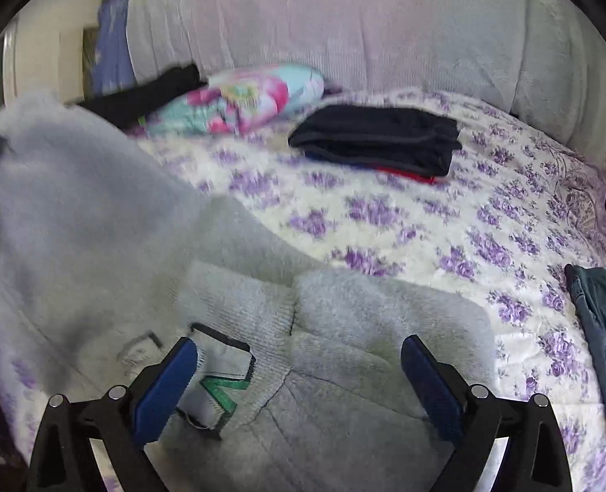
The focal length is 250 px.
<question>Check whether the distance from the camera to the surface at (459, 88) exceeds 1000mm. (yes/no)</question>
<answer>No.</answer>
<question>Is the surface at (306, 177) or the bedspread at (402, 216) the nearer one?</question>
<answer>The bedspread at (402, 216).</answer>
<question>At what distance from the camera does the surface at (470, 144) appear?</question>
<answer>507mm.</answer>
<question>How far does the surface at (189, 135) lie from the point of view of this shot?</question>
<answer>482mm.</answer>
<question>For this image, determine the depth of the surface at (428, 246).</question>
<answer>246mm.</answer>
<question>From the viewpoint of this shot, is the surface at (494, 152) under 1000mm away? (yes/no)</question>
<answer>Yes.</answer>
